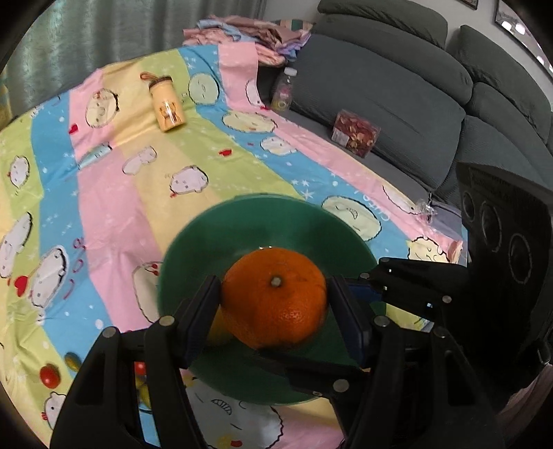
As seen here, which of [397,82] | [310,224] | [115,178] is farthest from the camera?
[397,82]

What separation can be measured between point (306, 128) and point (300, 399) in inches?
25.44

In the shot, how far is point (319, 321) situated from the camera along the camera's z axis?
3.92 inches

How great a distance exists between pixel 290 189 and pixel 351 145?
0.301m

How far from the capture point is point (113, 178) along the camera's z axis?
1.002 ft

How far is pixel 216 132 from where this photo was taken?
455mm

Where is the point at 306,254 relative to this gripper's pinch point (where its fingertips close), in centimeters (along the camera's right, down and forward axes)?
(3.8, 0.1, 14.0)

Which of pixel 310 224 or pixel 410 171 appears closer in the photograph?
pixel 310 224

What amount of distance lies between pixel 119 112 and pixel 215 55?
32.3cm

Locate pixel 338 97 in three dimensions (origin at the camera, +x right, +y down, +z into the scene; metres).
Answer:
(0.191, -0.401, 0.555)

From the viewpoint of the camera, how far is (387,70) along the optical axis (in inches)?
19.40

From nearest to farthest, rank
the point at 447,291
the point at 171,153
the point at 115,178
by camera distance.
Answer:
the point at 447,291
the point at 115,178
the point at 171,153

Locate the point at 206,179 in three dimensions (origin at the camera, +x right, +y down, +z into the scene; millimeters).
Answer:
(-121, -80, 343)

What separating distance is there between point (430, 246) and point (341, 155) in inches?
12.41

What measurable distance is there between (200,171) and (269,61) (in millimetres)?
448

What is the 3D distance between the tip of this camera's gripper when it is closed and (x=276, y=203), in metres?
0.126

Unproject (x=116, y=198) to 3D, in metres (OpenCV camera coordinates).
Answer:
(-0.268, -0.046, 0.278)

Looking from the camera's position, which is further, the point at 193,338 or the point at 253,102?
the point at 253,102

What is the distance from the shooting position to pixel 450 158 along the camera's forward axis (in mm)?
480

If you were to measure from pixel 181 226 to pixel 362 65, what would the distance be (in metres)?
0.726

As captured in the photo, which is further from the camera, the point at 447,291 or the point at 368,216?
the point at 368,216

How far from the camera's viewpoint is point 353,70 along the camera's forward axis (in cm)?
52.7

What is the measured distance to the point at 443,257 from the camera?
354mm

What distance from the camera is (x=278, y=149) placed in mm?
455

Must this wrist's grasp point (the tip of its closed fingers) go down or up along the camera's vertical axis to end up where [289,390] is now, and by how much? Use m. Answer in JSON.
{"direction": "down", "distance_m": 0.096}

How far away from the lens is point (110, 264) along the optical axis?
196 mm

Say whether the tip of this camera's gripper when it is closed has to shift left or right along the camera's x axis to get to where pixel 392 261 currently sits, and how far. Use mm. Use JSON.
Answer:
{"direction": "right", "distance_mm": 89}
